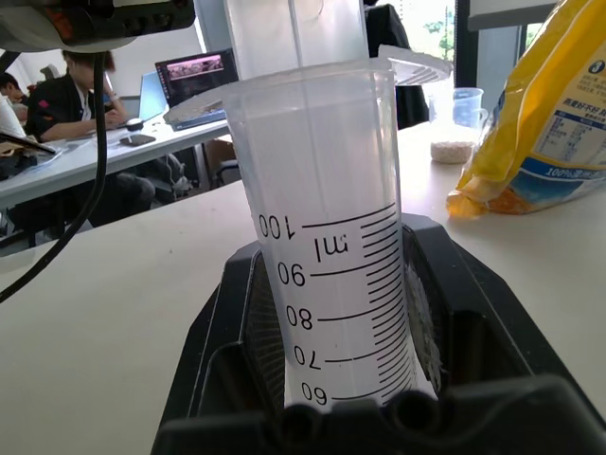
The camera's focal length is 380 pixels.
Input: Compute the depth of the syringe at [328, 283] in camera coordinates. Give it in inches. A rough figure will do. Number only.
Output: 3
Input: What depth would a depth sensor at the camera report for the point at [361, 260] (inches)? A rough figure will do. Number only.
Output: 3
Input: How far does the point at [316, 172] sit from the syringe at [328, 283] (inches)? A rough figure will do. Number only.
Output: 1
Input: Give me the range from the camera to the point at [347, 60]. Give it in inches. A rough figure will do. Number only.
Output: 3
